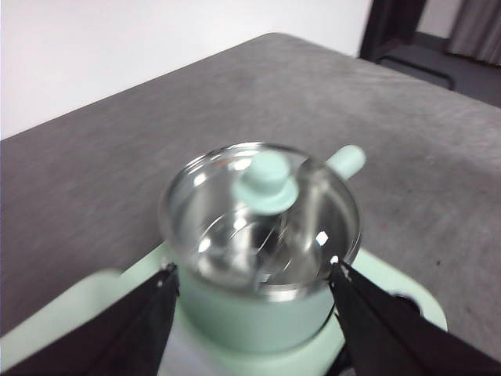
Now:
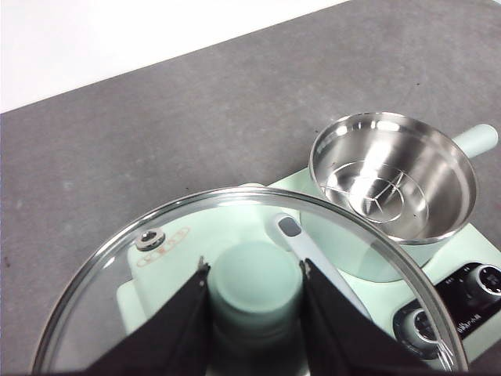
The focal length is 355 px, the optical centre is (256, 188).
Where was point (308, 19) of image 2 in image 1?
[158, 83]
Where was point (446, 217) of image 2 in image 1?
[336, 246]
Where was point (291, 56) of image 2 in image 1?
[145, 118]
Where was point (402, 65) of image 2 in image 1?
[261, 111]
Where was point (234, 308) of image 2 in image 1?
moved
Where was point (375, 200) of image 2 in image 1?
[260, 251]
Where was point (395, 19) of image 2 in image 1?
[245, 72]
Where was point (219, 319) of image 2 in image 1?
on the gripper
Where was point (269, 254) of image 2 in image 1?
moved
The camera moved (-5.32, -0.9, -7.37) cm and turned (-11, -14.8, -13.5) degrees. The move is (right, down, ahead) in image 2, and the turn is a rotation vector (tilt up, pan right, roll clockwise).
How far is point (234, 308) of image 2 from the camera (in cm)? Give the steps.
Same point in image 1: it moved, so can't triangulate
Depth by eye: about 9.2 cm
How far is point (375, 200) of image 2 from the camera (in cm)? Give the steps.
Same point in image 1: (260, 251)
Lens distortion: small
Corrected for the turn = (260, 251) rotated by (11, 14.8, 13.5) degrees = (345, 194)
Shift in x = 345 - 375 = -30 px
Pixels from centre = 345 - 256 = 89 px
Depth = (focal length * move right - pixels from centre * move ahead) / shift = (355 * (-5.32) - 89 * (-7.37)) / (-30) = (-1888.6 - (-655.93)) / (-30) = -1232.67 / (-30) = 41.1 cm
